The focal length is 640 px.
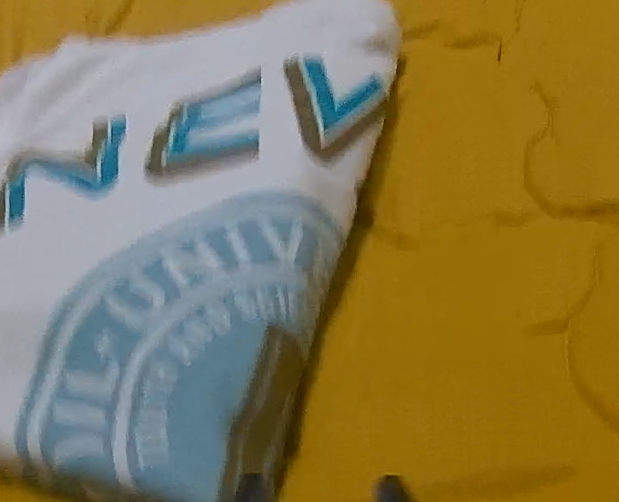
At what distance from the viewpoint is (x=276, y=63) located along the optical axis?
325mm

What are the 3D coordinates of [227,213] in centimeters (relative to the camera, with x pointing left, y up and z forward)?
(3.1, 1.4, 24.1)

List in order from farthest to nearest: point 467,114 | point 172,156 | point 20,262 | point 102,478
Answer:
point 467,114 → point 172,156 → point 20,262 → point 102,478

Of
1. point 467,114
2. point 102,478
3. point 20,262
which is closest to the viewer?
point 102,478

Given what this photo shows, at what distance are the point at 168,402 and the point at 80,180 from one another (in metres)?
0.131

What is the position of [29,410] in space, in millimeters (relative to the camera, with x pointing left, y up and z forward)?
(96, -52, 199)

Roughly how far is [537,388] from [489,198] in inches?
3.90

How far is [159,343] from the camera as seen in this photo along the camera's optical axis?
20.5 cm

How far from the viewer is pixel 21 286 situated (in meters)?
0.232

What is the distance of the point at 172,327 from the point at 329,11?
0.761ft

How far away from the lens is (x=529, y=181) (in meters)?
0.278

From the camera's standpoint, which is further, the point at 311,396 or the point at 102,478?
the point at 311,396

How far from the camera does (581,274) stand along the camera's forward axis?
23.4 centimetres

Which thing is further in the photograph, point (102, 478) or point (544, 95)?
point (544, 95)

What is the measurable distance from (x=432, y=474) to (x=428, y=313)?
6.5cm

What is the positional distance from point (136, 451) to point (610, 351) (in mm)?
162

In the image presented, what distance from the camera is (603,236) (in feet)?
0.808

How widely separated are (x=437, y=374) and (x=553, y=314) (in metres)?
0.050

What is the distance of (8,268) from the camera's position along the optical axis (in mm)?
242

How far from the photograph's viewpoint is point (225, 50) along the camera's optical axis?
355 mm

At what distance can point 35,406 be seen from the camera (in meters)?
0.199

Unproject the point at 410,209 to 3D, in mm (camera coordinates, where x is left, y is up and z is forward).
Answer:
(-44, 18, 277)
